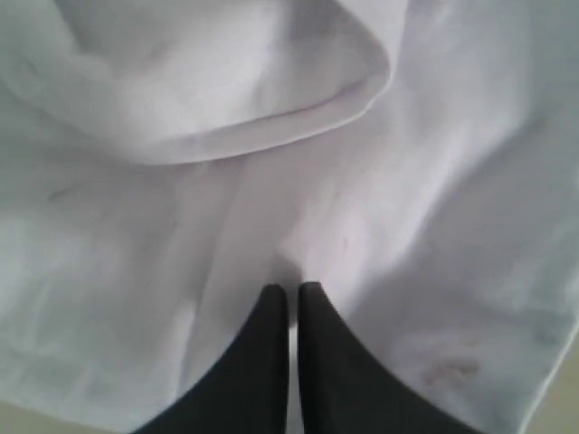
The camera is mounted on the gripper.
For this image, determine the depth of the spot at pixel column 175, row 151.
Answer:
Looks like 11.7 centimeters.
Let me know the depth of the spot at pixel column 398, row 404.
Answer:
The spot at pixel column 398, row 404 sits about 6.4 centimeters away.
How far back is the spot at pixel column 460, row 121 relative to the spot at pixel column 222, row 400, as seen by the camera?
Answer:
By about 6.0 centimeters.
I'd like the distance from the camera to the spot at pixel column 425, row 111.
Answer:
Depth: 12.5 centimeters.
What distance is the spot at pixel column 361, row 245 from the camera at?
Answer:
It's roughly 12.9 centimeters from the lens.
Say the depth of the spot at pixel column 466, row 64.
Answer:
It's 12.4 centimeters away.
